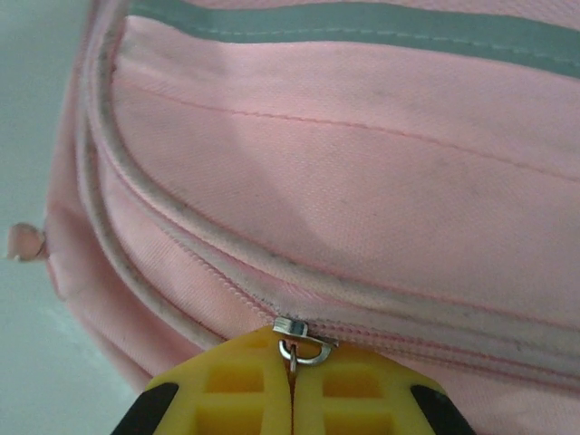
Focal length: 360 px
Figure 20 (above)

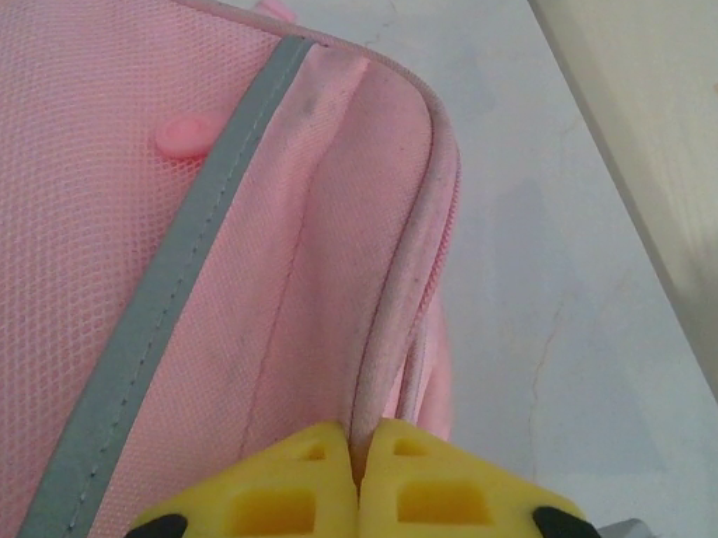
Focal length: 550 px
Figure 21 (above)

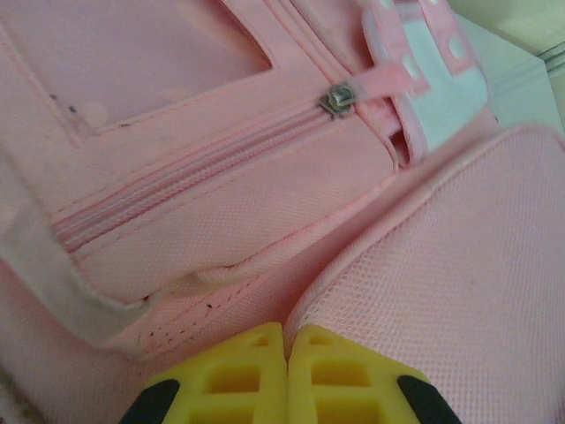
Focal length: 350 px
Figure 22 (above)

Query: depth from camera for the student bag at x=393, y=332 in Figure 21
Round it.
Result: Approximately 10 cm
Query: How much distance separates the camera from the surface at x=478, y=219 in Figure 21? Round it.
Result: Approximately 45 cm
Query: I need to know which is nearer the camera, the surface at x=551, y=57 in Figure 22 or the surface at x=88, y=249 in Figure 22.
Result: The surface at x=88, y=249 in Figure 22
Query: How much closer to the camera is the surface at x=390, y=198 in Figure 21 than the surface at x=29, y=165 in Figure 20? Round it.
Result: 8 cm
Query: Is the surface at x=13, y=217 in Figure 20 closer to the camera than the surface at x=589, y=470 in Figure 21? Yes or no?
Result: Yes
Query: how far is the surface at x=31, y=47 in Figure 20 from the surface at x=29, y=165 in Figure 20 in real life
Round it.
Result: Approximately 8 cm
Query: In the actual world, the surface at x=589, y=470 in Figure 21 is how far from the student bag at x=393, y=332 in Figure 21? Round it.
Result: Approximately 40 cm
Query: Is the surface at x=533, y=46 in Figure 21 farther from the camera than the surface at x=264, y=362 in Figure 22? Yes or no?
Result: Yes
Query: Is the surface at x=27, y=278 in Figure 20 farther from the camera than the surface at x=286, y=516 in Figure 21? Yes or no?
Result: Yes
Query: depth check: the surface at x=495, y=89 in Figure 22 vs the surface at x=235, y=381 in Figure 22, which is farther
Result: The surface at x=495, y=89 in Figure 22
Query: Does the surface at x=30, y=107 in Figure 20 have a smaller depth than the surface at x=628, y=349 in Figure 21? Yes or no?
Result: Yes
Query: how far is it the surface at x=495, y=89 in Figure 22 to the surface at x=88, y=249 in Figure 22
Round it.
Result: Approximately 52 cm
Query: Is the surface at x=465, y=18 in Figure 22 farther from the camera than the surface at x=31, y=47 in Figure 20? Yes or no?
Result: Yes
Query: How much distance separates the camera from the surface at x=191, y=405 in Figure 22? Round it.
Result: Approximately 6 cm
